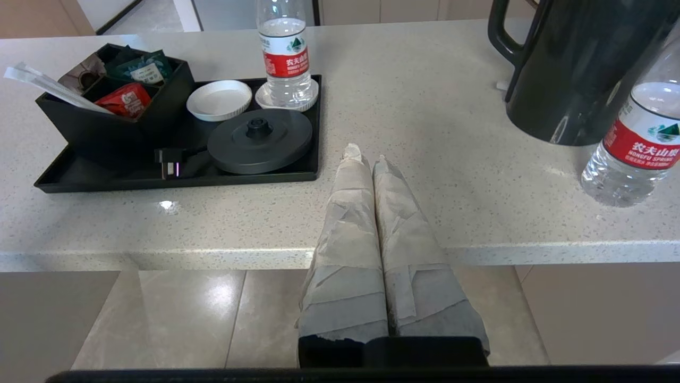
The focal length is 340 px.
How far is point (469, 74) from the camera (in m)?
0.556
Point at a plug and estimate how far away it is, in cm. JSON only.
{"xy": [170, 158], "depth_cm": 40.1}
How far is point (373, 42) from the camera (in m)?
0.646
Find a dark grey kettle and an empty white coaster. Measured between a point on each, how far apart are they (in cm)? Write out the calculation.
Dark grey kettle: pixel (574, 69), depth ~ 37.5 cm
Empty white coaster: pixel (219, 99), depth ~ 51.1 cm
Offset across the image ~ 44.2 cm
Depth offset = 51.1 - 37.5 = 13.6 cm
Total distance = sqrt(offset across the image**2 + depth offset**2) = sqrt(44.2**2 + 13.6**2) = 46.2 cm
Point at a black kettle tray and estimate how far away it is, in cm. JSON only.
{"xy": [133, 181], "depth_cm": 38.7}
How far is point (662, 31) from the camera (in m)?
0.335
